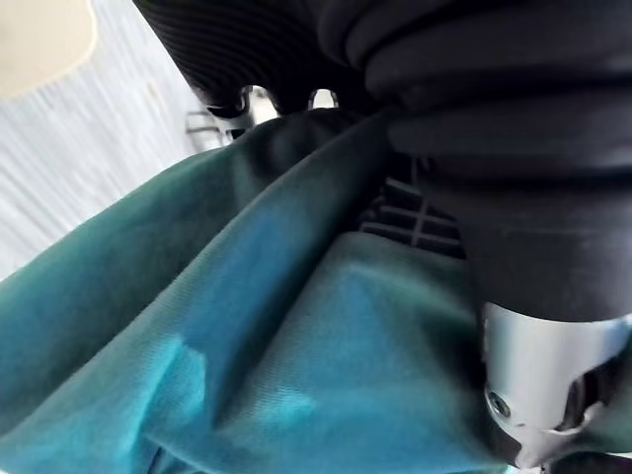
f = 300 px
From where the picture was taken, the surface at (421,169) is about 6.5 cm away.
The segment joining the surface at (486,65) and the surface at (541,226) has a length of 2.9 cm.
Looking through the camera, the surface at (439,222) is about 7.3 cm away.
